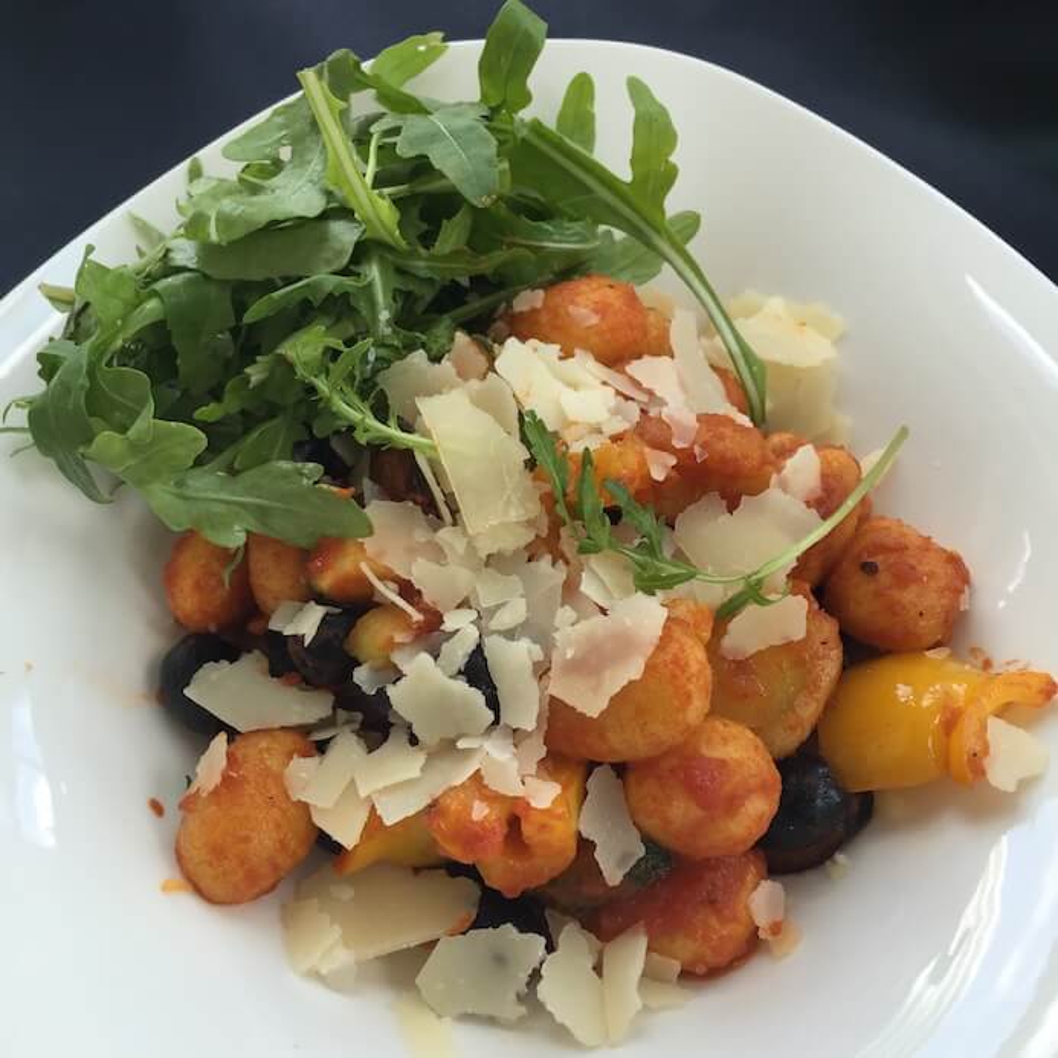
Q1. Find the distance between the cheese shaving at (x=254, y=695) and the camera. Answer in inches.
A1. About 13.5 inches from the camera.

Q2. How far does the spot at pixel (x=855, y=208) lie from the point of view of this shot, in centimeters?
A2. It's 39.0 centimeters away.

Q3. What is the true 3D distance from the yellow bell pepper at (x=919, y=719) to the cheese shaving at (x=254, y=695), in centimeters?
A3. Somewhere around 11.7 centimeters.

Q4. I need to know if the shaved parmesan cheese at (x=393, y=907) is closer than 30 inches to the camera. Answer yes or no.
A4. Yes

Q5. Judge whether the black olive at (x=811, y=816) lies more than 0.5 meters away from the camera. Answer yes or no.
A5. No

